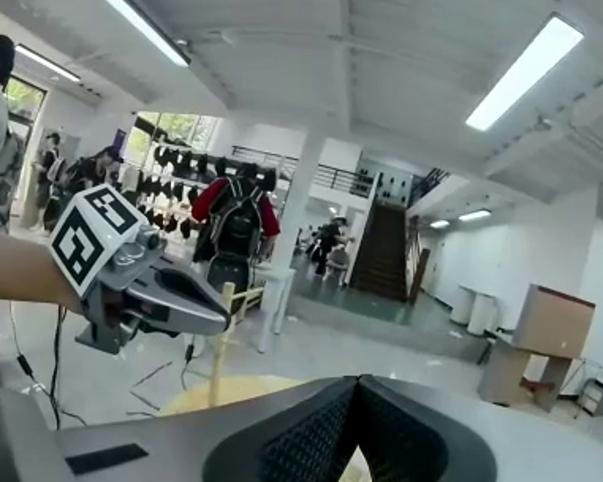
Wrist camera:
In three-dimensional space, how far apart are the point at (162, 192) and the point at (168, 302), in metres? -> around 3.47 metres
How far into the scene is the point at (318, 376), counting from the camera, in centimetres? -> around 197 centimetres
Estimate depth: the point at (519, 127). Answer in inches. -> around 65 inches
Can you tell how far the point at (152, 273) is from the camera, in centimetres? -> around 25 centimetres
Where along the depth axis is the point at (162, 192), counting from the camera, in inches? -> around 124 inches
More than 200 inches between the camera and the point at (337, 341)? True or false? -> false
